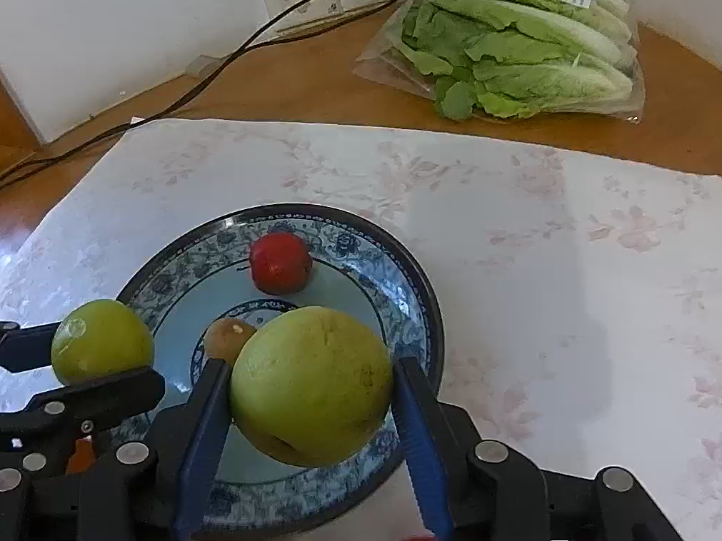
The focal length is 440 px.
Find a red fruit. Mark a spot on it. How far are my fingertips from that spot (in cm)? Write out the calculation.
Where the fingertips would meet: at (319, 380), depth ≈ 12.9 cm
Red fruit: at (280, 258), depth ≈ 20.8 cm
Forward = object depth - fingertip depth = 20.8 - 12.9 = 7.9 cm
Right of the fingertips ≈ -1.8 cm
Down from the fingertips ≈ -3.7 cm
Total distance = √(forward² + right² + down²) = √(7.9² + (-1.8)² + (-3.7)²) = 8.9 cm
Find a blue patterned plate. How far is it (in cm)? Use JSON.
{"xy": [197, 280], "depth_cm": 24.3}
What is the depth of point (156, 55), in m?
0.465
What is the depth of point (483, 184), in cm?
25.1
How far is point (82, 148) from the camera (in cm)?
43.0
